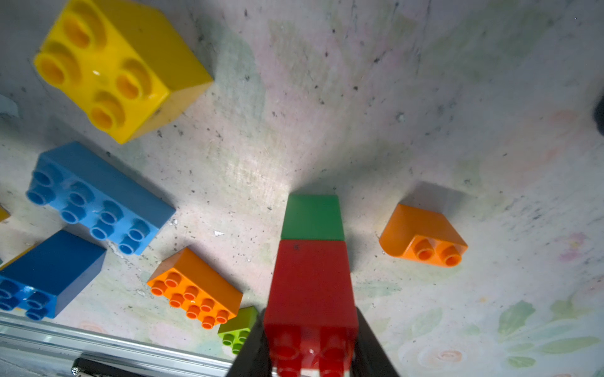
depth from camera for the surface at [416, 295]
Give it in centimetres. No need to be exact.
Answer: It's roughly 18 cm from the lens.
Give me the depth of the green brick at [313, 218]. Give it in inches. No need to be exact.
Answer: The depth is 5 in.
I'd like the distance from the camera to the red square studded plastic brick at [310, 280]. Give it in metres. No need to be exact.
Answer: 0.08 m from the camera.
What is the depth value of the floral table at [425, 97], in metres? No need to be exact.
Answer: The depth is 0.11 m.
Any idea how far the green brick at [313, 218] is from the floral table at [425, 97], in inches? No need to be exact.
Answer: They're about 3 in apart.
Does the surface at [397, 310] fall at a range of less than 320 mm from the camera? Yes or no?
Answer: yes
